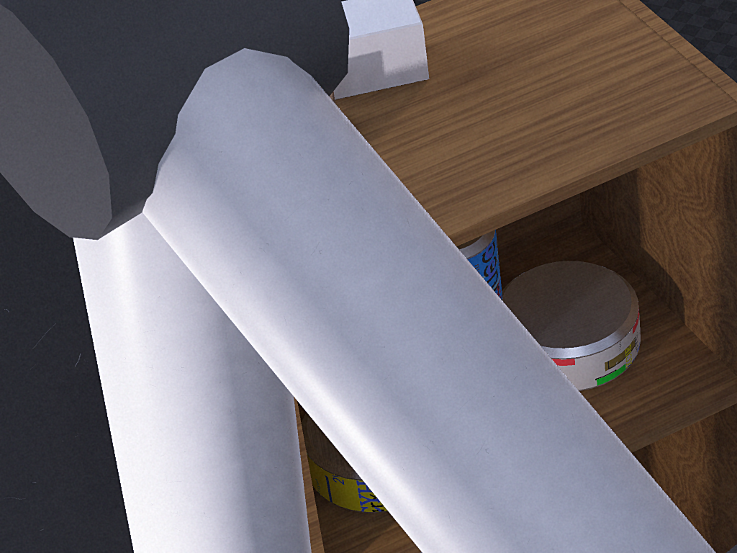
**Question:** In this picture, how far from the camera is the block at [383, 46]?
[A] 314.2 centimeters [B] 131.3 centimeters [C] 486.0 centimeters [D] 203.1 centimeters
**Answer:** [B] 131.3 centimeters

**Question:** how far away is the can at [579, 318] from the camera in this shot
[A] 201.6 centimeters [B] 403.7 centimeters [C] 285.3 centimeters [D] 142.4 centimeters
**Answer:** [D] 142.4 centimeters

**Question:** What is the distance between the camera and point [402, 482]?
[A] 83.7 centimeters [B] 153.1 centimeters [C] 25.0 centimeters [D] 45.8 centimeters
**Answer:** [A] 83.7 centimeters

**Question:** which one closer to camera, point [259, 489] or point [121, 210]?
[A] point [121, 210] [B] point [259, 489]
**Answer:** [A] point [121, 210]

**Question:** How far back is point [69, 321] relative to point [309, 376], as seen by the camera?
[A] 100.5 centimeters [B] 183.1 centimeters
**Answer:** [A] 100.5 centimeters

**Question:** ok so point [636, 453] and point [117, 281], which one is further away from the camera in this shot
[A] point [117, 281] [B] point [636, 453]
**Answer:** [B] point [636, 453]

